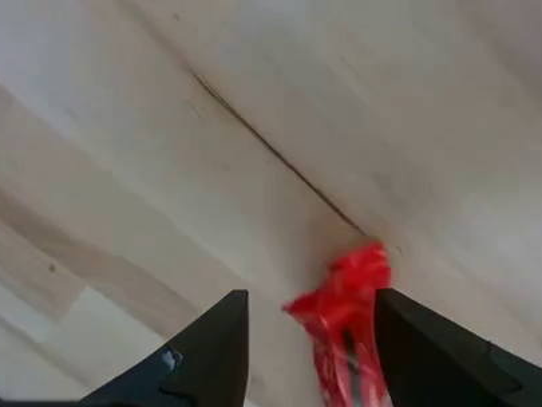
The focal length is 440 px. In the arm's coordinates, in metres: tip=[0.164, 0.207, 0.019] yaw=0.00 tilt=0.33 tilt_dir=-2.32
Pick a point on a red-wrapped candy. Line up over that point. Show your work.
Red-wrapped candy: pixel (348, 351)
Going straight down, the gripper lands at: (328, 285)
Error right in the image ~ 0.008 m
Error up in the image ~ -0.016 m
Image right, in the arm's axes = (cos(yaw), sin(yaw)) = (cos(0.00), sin(0.00)) = (1.000, 0.000)
Image up, in the arm's axes = (-sin(yaw), cos(yaw)) = (0.000, 1.000)
Move = error right * image right + error up * image up = 0.008 * (1.000, 0.000) + (-0.016) * (0.000, 1.000) = (0.008, -0.016) m
Goal = tip + move = (0.164, 0.207) + (0.008, -0.016) = (0.172, 0.191) m
Length of the move = sqrt(0.008**2 + (-0.016)**2) = 0.018 m
Lined up before moving (within 0.02 m)? 0.018 < 0.02, so yes
